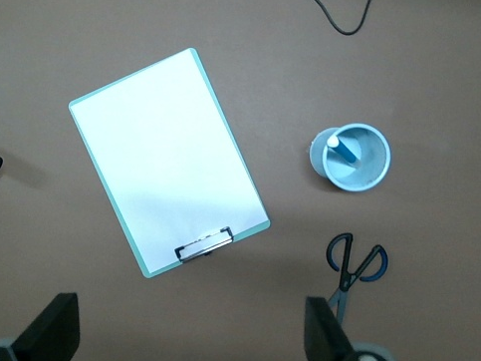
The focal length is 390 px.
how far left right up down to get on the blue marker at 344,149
18 centimetres to the right, 4 centimetres up
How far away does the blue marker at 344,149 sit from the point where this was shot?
52 centimetres
